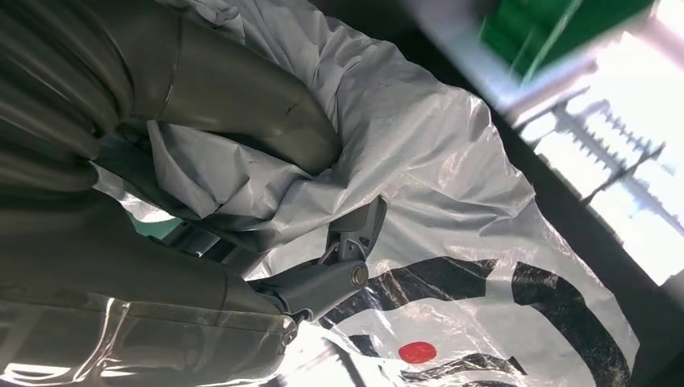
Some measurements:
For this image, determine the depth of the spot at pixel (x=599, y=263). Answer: Around 32.2 centimeters.
